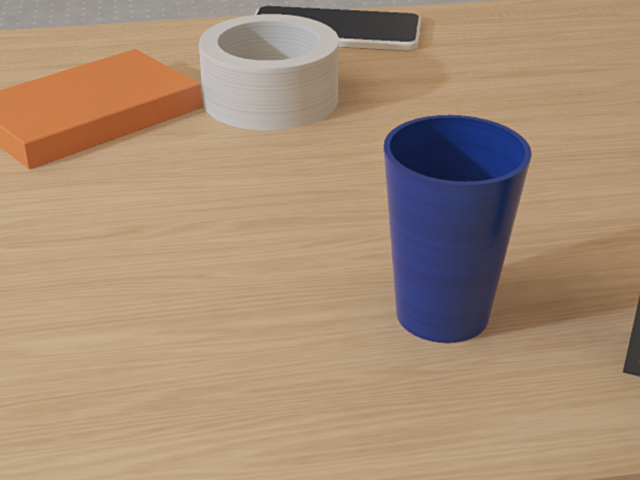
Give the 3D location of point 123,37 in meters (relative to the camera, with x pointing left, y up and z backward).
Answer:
(0.169, 0.174, -0.870)

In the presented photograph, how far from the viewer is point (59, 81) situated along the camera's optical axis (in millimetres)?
746

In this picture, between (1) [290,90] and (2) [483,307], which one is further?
(1) [290,90]

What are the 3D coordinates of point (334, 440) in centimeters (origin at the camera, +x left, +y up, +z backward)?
(-0.7, -9.3, -46.8)

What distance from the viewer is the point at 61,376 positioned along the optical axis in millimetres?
504

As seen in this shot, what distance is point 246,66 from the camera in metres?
0.702

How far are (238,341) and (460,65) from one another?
1.271 ft

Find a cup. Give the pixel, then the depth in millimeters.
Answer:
(451, 219), 475 millimeters

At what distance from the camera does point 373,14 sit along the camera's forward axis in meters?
0.894

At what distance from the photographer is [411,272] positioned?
0.506m

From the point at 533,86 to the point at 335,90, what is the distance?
16.1 cm

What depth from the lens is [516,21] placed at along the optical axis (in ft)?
2.964

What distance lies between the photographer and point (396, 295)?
533mm

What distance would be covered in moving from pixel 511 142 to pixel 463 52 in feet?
1.173

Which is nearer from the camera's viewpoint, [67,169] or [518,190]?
[518,190]

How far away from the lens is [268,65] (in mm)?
704

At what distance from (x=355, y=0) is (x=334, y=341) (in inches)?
103.38
